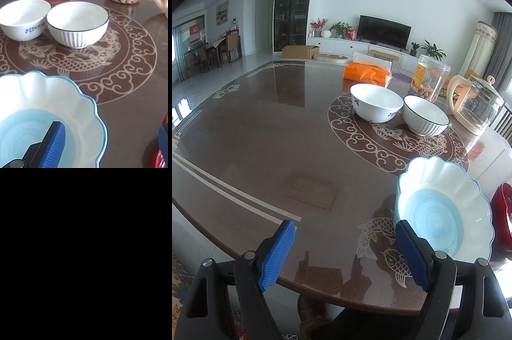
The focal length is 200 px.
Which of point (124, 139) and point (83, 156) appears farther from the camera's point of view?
point (124, 139)

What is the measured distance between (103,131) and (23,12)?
32.1 cm

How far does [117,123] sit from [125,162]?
0.188 ft

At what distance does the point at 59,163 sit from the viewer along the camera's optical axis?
0.717 ft

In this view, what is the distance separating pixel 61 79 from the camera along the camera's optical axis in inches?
9.65

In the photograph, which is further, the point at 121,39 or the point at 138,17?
the point at 138,17

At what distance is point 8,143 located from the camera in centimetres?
23.0

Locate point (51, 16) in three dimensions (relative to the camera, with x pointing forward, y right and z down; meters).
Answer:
(0.349, -0.062, -0.123)

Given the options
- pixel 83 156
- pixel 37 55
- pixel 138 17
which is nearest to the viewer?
pixel 83 156

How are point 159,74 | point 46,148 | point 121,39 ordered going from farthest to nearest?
point 121,39 → point 159,74 → point 46,148

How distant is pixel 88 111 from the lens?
22.3cm

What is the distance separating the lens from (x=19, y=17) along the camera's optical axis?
394 millimetres

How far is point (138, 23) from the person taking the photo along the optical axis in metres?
0.44

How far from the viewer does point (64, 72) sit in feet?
1.07

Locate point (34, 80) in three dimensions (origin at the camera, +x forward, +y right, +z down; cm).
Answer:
(25.3, -6.5, -0.4)

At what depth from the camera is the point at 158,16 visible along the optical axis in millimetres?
462

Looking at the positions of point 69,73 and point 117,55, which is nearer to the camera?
point 69,73

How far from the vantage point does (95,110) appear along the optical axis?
21.5 centimetres

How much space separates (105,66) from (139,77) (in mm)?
60

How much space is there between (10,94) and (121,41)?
24.2 cm

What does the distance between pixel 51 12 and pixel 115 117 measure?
22.3 cm

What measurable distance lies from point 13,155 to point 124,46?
0.28 meters

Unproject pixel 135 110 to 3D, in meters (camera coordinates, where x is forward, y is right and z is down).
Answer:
(0.277, 0.073, 0.038)
